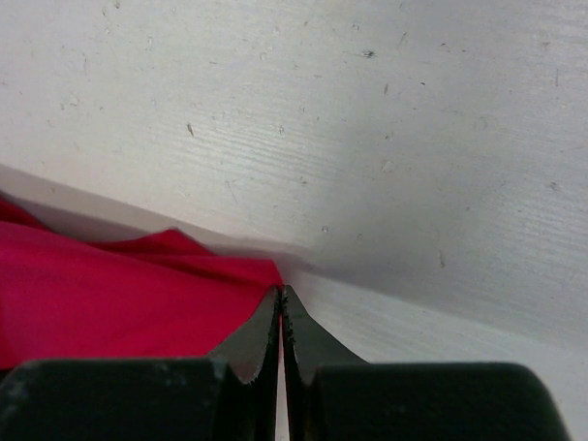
Operator: Lateral offset direction of the red cloth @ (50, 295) relative to the TCP: left or right?
Robot: left
Operator: What is the depth gap between the gripper fingertips and the red cloth, along the approach direction only? Answer in m. Roughly is fine. Just the number.
Robot: 0.03
